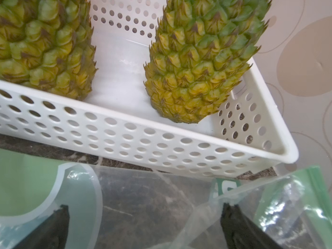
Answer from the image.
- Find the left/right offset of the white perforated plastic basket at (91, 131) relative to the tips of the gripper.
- left 4.6 cm
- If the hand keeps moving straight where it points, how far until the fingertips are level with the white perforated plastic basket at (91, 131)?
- 5.2 cm
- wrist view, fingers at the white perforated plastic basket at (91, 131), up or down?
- up
